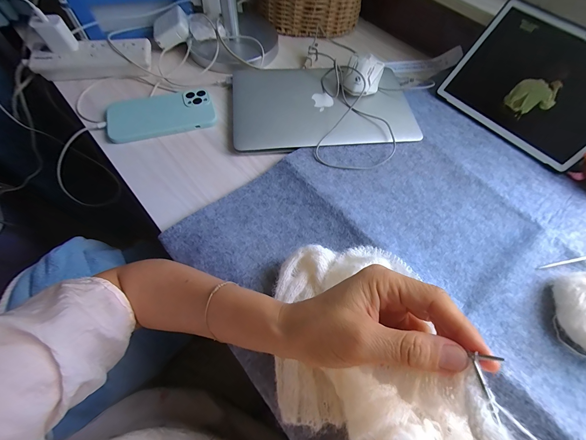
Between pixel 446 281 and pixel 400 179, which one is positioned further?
pixel 400 179

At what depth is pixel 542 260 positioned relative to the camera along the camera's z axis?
1.107 feet

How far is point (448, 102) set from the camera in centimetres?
48.5

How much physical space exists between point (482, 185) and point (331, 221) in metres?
0.238

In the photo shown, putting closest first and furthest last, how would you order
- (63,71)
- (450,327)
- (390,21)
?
(450,327) < (63,71) < (390,21)

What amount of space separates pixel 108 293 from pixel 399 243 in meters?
0.328

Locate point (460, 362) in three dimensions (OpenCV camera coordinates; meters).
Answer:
(0.087, 0.074, 0.138)

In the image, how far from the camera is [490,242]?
0.354 m

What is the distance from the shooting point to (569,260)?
13.30 inches

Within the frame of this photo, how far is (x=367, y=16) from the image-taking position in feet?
2.015

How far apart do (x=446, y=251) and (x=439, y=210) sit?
62mm

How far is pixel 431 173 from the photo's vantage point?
1.325ft

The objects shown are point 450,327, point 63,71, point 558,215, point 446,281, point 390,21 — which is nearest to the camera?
point 450,327

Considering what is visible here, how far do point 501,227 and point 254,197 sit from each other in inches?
13.45

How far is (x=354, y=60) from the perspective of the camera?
0.442m

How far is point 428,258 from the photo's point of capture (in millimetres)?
338

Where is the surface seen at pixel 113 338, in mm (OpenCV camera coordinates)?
(-167, 111, 248)

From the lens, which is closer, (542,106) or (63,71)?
(542,106)

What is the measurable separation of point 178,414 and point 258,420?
0.136 meters

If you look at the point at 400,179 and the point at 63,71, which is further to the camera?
the point at 63,71

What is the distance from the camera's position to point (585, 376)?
284mm

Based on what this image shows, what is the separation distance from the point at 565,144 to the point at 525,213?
14.3 centimetres

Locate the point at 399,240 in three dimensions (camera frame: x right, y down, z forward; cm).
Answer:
(13.7, 2.6, 34.3)
